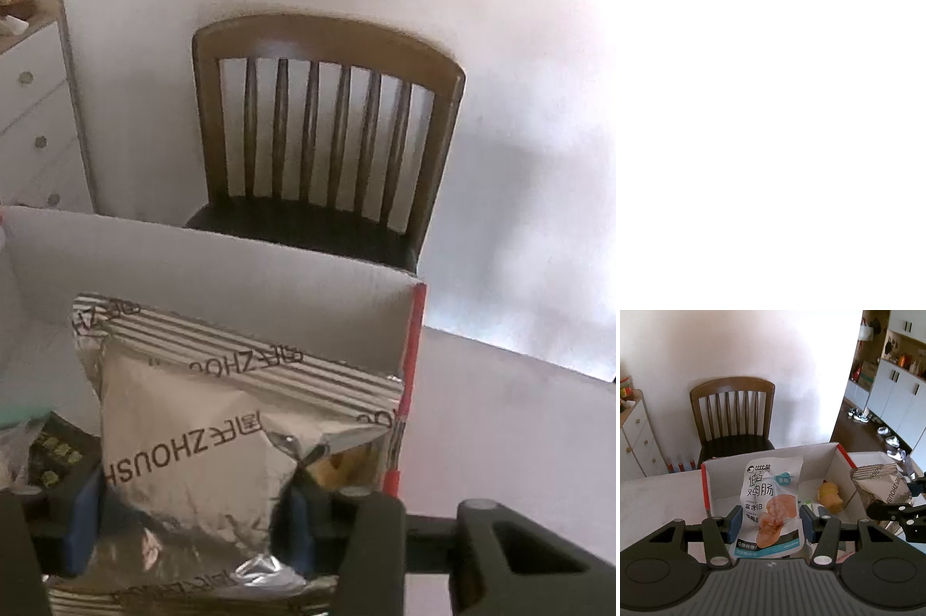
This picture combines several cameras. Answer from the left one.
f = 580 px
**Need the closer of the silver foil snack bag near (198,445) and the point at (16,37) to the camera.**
The silver foil snack bag near (198,445).

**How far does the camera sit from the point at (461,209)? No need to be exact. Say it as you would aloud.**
One thousand one hundred six millimetres.

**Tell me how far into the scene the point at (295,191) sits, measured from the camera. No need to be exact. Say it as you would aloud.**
One thousand one hundred seven millimetres.

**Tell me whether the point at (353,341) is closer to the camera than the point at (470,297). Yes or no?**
Yes.

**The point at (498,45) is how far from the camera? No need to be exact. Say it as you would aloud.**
Eight hundred sixty-five millimetres.

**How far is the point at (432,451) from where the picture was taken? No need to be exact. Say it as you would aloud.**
Three hundred seventy-one millimetres.

